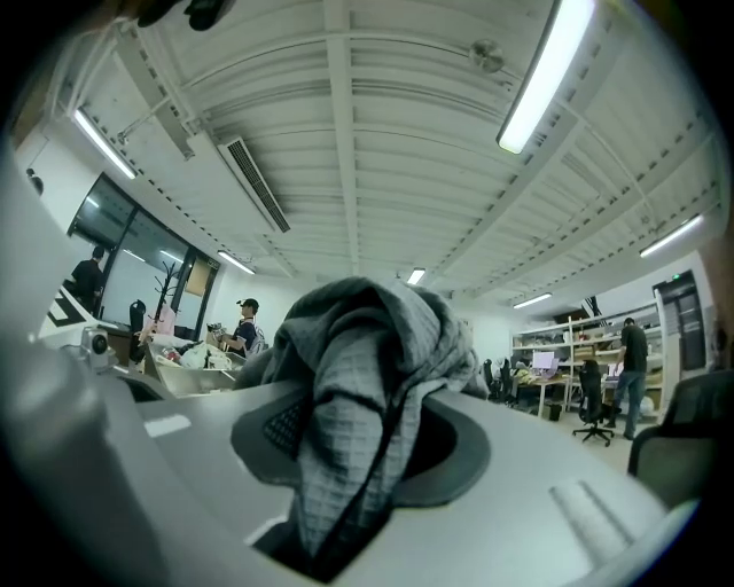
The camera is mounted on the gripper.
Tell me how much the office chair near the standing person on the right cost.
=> Can't tell from the photo.
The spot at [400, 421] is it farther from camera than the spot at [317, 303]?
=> no
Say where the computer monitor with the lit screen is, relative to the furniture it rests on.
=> The lit monitor is on a desk in front of the shelves.
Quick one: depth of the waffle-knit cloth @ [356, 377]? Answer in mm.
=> 68 mm
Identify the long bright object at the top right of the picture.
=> It is a tube-style ceiling light.
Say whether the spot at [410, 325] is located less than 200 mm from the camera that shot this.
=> yes
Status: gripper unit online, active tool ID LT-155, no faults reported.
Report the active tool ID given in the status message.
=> The active tool ID is LT-155.
